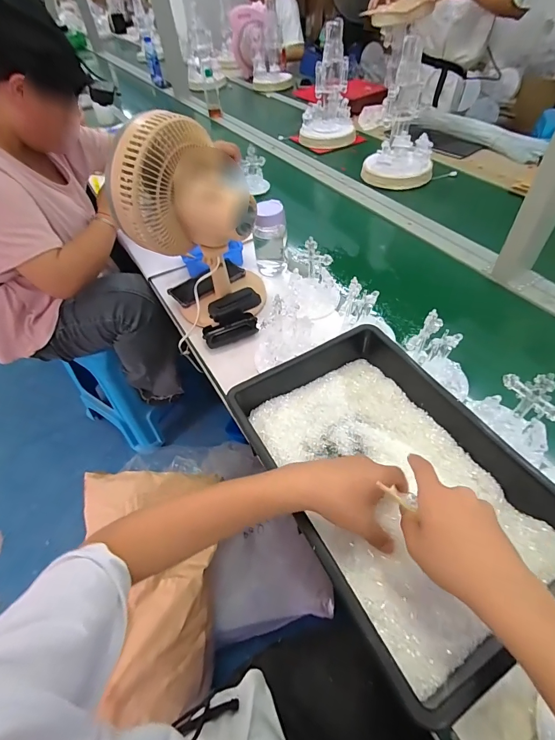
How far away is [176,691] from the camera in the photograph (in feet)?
2.463

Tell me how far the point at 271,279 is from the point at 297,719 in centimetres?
78.3

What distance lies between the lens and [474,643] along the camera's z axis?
0.368 metres

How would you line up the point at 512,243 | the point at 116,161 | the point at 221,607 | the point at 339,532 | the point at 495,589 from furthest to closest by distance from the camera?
the point at 221,607
the point at 512,243
the point at 116,161
the point at 339,532
the point at 495,589

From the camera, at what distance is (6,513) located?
1.676 meters

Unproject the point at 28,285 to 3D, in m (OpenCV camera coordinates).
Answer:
(-0.608, -0.207, 0.872)

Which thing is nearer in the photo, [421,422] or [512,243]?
[421,422]

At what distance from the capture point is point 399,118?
1.051 meters

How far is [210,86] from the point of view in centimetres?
162.1

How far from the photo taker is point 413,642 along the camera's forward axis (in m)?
0.366

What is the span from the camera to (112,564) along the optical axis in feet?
1.170

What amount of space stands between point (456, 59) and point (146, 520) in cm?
192.5

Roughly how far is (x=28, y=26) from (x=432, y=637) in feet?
3.867

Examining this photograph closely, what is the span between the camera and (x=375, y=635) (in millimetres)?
335

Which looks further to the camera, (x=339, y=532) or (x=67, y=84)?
(x=67, y=84)

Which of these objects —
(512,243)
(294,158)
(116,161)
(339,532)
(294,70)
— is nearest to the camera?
(339,532)

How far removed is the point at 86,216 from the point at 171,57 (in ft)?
4.884

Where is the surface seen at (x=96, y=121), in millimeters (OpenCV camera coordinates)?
(-853, -1170, 1682)

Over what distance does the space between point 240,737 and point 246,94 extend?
2594 millimetres

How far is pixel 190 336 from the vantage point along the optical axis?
2.402 feet

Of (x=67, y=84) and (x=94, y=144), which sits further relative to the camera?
(x=94, y=144)

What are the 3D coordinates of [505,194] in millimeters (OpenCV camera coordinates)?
(646, -498, 1013)

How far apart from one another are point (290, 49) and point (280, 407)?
2.578m
